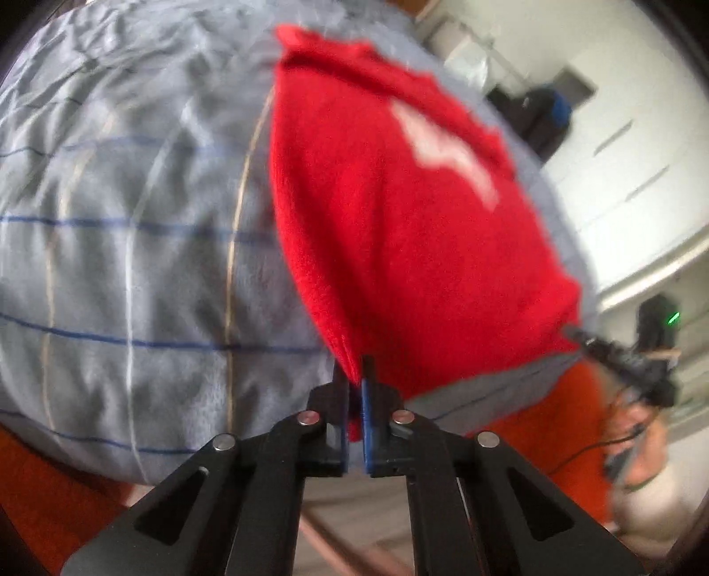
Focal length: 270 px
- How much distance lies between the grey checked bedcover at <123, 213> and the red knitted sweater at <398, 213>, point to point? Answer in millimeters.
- The distance separating the grey checked bedcover at <123, 213> and the red knitted sweater at <398, 213> is roughly 132 millimeters.
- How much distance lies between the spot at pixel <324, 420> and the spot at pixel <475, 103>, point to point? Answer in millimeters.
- The distance separating the spot at pixel <324, 420> and the spot at pixel <475, 103> is roughly 666 millimeters.
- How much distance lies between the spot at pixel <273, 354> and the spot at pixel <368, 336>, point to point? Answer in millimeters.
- The distance separating the spot at pixel <273, 354> and the spot at pixel <368, 336> is roughly 40 millimeters.
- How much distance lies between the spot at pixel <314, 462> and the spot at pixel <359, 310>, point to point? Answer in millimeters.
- The distance separating the spot at pixel <314, 462> and the spot at pixel <359, 310> is roughly 66 millimeters.
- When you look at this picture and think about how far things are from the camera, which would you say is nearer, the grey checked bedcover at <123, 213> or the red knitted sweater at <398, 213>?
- Weighing the grey checked bedcover at <123, 213> against the red knitted sweater at <398, 213> for camera distance, the nearer is the grey checked bedcover.
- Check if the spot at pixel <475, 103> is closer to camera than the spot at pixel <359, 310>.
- No
